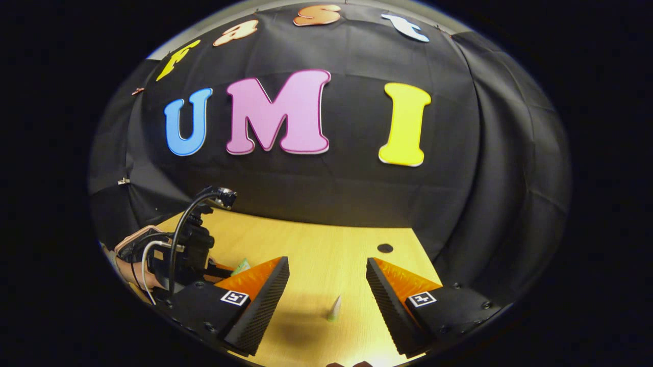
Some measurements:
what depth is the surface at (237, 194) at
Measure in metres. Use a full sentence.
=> The z-distance from the camera to the surface at (237, 194) is 0.585 m.
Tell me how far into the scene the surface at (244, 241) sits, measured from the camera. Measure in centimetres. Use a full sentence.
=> Seen from the camera, the surface at (244, 241) lies at a depth of 48.6 cm.
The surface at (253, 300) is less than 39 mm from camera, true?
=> Nope
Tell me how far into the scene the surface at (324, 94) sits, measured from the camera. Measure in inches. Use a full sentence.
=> The camera sees the surface at (324, 94) at a depth of 16.2 in.
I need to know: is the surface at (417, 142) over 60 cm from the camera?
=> Nope
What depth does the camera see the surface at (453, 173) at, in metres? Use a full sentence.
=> The distance from the camera to the surface at (453, 173) is 0.483 m.
